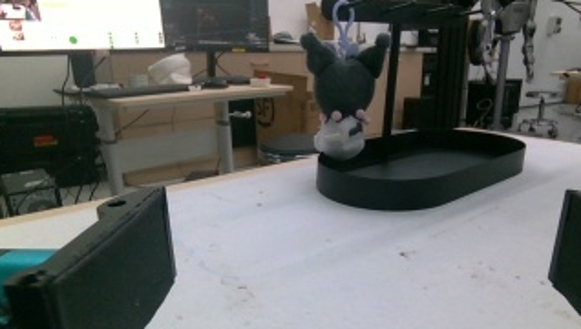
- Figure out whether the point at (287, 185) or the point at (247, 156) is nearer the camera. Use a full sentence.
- Of the point at (247, 156) and the point at (287, 185), the lower depth value goes to the point at (287, 185).
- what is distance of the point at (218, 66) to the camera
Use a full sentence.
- From the viewpoint of this photo, the point at (218, 66) is 227 centimeters away.
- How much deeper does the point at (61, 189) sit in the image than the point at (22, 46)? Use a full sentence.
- The difference in camera distance, the point at (61, 189) minus the point at (22, 46), is 106 centimeters.
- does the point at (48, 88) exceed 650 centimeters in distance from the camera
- no
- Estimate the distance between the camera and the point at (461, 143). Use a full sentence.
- The distance between the lens and the point at (461, 143) is 56 centimeters.
